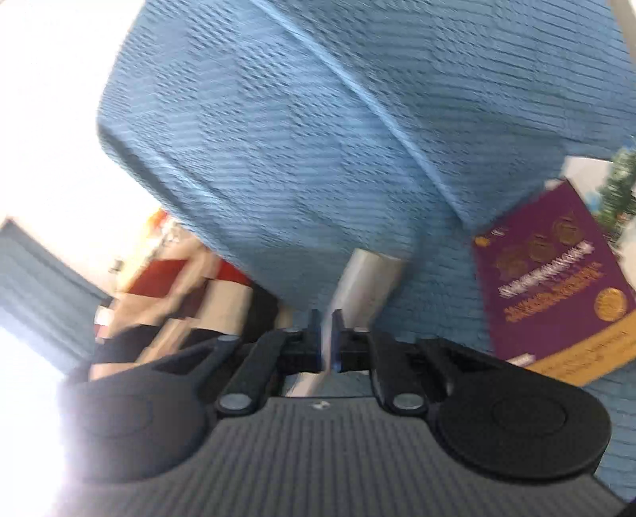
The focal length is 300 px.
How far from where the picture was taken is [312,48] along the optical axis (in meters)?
0.221

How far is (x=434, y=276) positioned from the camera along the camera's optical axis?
34.4 cm

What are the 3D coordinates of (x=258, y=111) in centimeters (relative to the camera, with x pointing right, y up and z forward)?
(-7.2, 15.3, 29.4)

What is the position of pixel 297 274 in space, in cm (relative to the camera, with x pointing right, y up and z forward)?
(-4.0, -3.9, 45.6)

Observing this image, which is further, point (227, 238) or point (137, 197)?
point (137, 197)

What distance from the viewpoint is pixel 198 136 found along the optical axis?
33.2cm

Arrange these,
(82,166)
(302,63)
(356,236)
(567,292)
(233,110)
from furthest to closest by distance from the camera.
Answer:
(82,166), (356,236), (233,110), (302,63), (567,292)

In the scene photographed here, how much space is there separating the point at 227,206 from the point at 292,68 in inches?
8.31

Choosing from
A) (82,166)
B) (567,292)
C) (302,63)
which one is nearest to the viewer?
(567,292)

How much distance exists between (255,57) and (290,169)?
0.140m

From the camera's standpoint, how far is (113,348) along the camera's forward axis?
18.15 inches

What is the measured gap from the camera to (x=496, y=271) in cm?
27.0

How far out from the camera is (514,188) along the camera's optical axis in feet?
0.854

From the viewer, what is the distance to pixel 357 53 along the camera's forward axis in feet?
0.676

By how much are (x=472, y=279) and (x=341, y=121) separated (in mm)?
224

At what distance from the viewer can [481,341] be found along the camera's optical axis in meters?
0.251

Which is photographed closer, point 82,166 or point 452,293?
point 452,293

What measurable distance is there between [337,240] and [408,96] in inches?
8.55

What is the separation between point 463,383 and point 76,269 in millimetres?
3449

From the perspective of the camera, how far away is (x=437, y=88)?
0.216m

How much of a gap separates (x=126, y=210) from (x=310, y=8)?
6.806 ft

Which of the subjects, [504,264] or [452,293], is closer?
[504,264]

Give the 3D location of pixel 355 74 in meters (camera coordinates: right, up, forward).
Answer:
(0.028, 0.151, 0.221)
